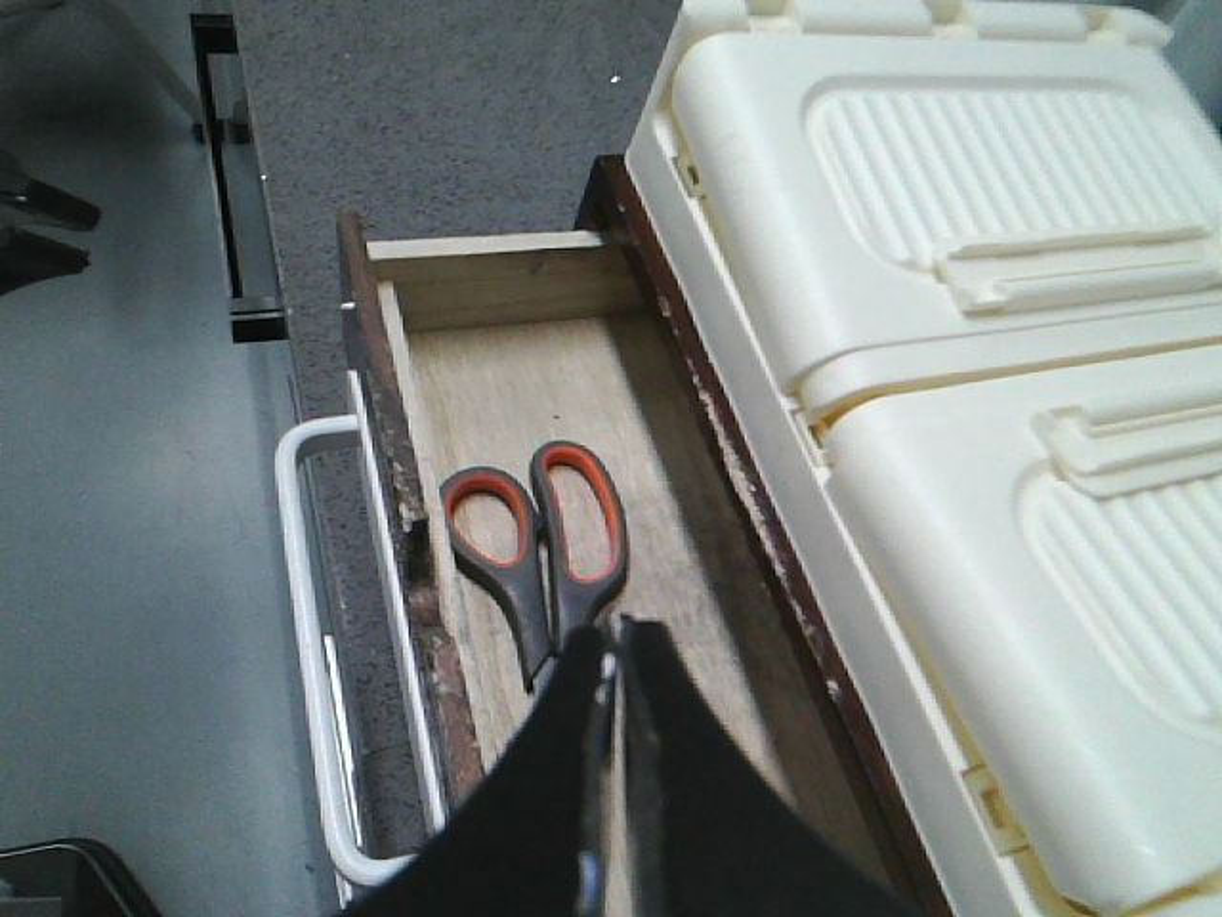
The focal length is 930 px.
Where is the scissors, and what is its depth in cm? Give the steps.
Pixel: (510, 581)
Edge pixels: (484, 586), (621, 510)
Size in pixels = √((621 − 484)² + (586 − 510)²) = 157 px
Actual size ≈ 6.5 cm
Depth = focal length × actual size / size in pixels = 930 × 6.5 / 157 = 38.5 cm
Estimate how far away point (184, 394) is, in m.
1.488
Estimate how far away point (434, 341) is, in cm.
42.6
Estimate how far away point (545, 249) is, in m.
0.406
